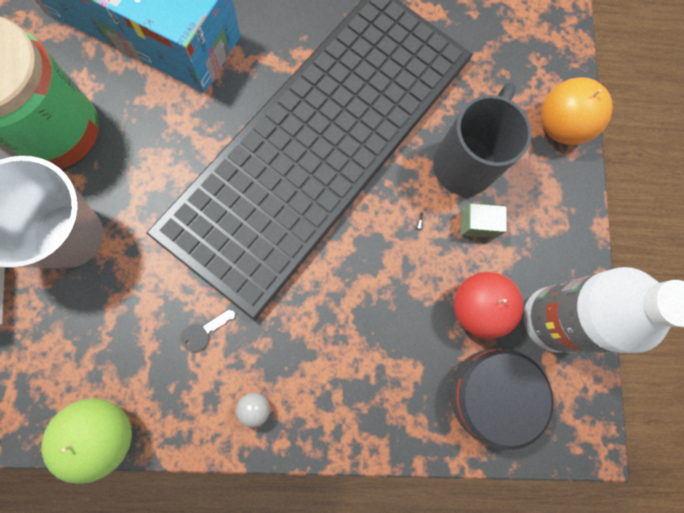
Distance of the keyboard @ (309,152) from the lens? The camera is 0.46 m from the keyboard @ (309,152).
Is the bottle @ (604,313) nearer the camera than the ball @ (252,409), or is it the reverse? The bottle is closest.
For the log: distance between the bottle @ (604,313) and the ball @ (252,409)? Close to 0.29 m.
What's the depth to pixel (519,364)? It's roughly 0.42 m from the lens.
